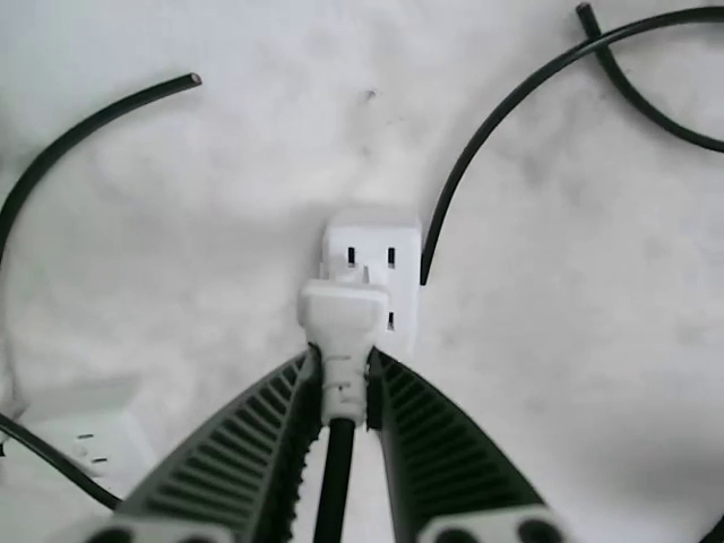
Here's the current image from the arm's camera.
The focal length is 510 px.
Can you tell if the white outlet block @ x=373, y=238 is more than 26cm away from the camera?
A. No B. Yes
A. No

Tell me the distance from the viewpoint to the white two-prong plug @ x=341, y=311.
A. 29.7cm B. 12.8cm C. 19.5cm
B. 12.8cm

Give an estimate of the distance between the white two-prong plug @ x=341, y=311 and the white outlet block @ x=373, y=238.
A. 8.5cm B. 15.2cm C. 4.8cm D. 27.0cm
C. 4.8cm

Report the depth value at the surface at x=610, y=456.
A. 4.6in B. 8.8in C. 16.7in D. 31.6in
B. 8.8in

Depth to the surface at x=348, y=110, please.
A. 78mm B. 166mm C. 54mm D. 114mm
B. 166mm

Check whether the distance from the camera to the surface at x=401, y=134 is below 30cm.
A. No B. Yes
B. Yes

